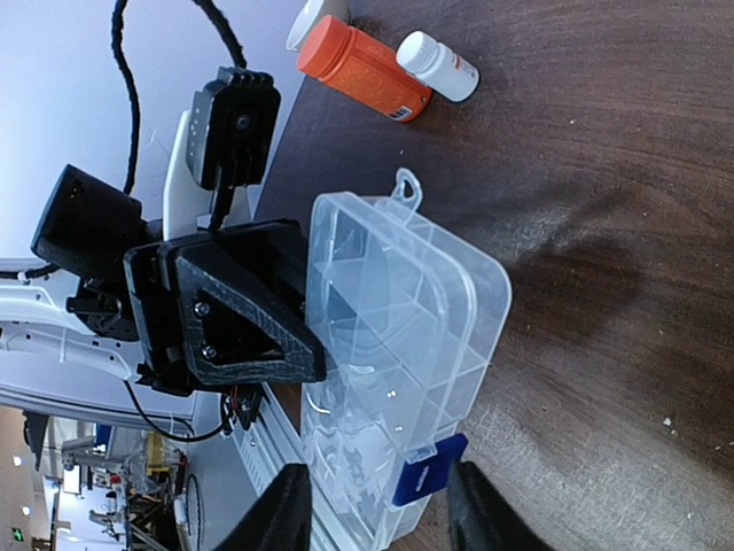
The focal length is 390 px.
Measured along the approach axis, the fingertips are short of the small white bottle located at [429, 60] by twenty-two centimetres.
Measured at the fingertips, my distance to the orange bottle located at [340, 56] is twenty-seven centimetres.
Relative to the end effector, the small white bottle located at [429, 60] falls on the right.
For the jaws to point directly at the small white bottle located at [429, 60], the camera frame direction is up.
